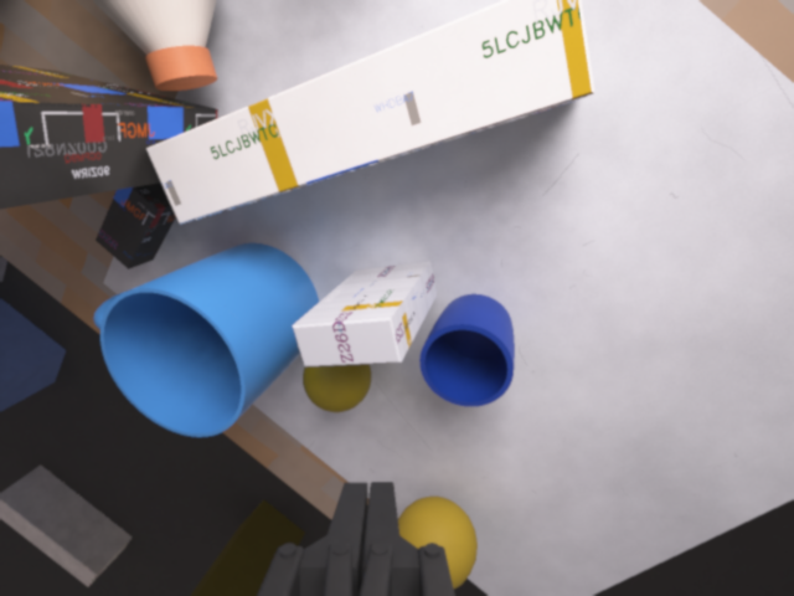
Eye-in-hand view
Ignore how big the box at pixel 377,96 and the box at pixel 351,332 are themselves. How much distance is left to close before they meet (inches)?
~2.2 inches

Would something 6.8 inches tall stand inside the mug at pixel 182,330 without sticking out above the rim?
No

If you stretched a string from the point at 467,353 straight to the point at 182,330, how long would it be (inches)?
~7.1 inches

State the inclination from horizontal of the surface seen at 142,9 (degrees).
~34 deg

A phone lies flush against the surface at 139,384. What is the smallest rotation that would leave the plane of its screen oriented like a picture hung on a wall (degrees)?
~0 deg

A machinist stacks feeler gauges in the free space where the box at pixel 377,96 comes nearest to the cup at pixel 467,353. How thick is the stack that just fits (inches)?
~3.2 inches

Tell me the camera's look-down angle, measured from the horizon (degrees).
~63 deg

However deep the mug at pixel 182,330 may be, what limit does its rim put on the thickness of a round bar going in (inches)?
~3.1 inches

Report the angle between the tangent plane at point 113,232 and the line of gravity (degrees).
~90 deg

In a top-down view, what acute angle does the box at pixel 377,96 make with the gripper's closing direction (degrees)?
~17 deg

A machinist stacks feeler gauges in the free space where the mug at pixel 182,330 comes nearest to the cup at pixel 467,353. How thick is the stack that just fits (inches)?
~3.0 inches

